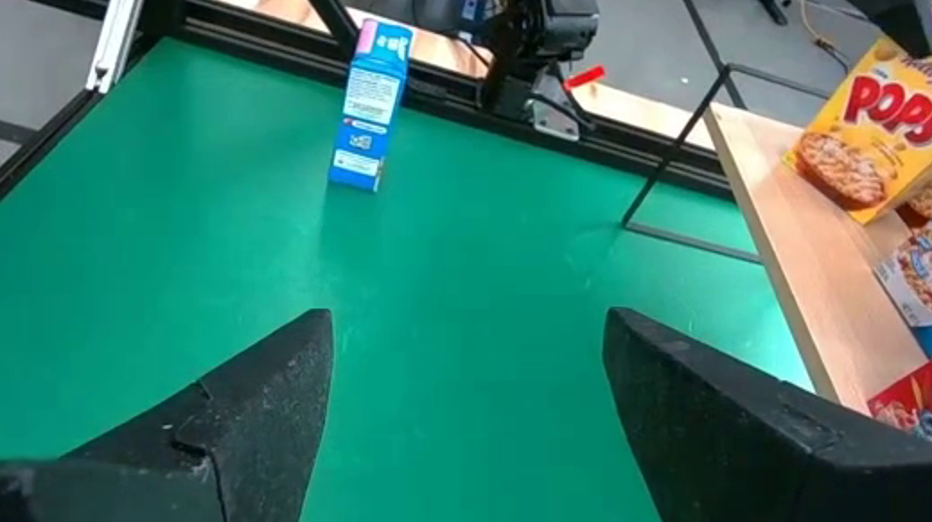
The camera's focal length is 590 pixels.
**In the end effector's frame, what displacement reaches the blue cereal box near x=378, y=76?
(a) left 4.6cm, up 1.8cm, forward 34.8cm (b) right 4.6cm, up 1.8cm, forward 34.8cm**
(a)

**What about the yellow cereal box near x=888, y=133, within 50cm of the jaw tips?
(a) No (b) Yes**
(b)

